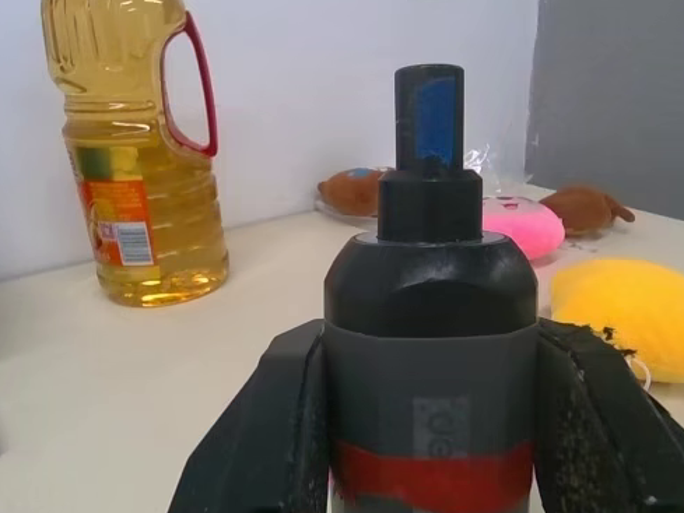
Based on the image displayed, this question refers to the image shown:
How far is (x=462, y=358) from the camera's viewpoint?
7.6cm

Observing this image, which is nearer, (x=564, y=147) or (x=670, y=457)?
(x=670, y=457)

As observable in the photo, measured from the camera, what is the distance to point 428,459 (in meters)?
0.078

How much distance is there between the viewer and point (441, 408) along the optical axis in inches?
3.01

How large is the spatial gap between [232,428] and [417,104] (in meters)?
0.052

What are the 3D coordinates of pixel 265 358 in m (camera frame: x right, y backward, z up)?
(-0.011, -0.082, -0.015)

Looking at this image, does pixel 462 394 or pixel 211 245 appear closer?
pixel 462 394

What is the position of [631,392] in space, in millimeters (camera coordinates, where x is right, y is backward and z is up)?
(37, -67, -17)

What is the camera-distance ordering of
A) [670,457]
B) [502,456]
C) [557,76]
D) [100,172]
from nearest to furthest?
[670,457]
[502,456]
[100,172]
[557,76]

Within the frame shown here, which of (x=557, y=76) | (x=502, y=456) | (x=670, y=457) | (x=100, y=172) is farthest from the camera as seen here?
(x=557, y=76)

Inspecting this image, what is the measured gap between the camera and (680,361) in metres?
0.258

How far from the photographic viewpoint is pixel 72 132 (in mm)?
369

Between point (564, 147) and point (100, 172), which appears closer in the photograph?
point (100, 172)

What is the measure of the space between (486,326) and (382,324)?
1.4 cm

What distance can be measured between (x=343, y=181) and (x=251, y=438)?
1.677 feet

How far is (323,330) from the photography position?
0.090 metres

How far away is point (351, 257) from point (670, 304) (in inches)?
10.47

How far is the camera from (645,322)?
272 millimetres

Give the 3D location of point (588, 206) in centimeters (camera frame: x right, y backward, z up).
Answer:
(22.7, -49.9, 4.7)

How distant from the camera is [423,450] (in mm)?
78

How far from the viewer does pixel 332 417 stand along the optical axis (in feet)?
0.285

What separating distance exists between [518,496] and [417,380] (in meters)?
0.028
